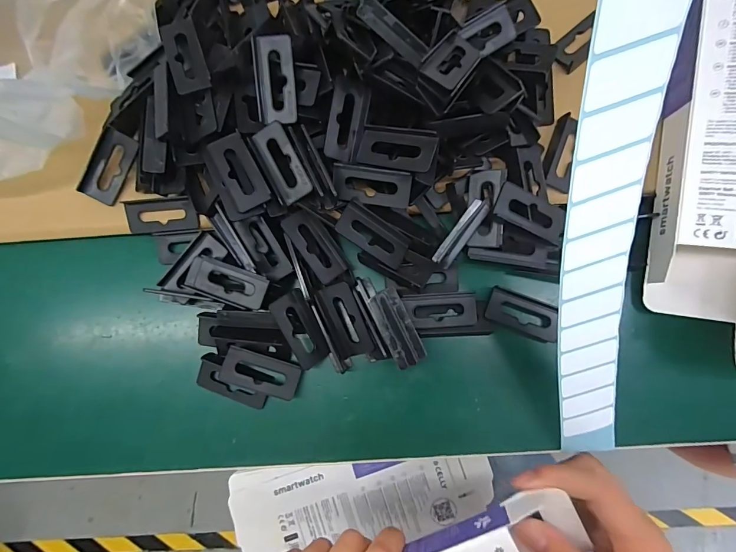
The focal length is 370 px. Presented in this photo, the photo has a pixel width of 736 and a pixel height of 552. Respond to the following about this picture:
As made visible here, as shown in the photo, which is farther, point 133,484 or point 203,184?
point 133,484

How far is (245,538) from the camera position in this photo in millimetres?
352

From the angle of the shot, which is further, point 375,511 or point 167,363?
point 375,511

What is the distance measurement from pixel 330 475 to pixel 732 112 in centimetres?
39.7

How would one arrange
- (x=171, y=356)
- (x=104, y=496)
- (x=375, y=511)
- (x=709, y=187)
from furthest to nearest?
(x=104, y=496) → (x=375, y=511) → (x=171, y=356) → (x=709, y=187)

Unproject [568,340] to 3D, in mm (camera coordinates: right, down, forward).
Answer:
(100, 32, 187)

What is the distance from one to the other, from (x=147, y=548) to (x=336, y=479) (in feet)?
3.107

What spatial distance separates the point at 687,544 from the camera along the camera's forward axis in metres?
0.890

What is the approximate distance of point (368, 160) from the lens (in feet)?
0.737

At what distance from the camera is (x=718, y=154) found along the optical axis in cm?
21.0

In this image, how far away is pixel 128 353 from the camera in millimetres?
257

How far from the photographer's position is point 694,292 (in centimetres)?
22.8

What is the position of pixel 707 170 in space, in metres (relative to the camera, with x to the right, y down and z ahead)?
(0.191, -0.059, 0.211)

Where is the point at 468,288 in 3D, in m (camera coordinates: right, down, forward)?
(0.066, 0.008, 0.245)

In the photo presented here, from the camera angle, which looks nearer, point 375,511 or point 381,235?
point 381,235

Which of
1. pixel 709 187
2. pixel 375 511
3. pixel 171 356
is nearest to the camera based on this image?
pixel 709 187

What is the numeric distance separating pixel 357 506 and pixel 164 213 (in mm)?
305

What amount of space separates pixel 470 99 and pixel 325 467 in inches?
13.13

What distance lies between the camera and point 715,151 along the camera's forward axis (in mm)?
210

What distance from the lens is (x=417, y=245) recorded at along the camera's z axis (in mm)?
244

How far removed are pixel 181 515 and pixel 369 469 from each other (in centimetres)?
88.3

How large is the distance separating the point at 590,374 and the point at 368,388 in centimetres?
12.9

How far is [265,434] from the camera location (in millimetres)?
243
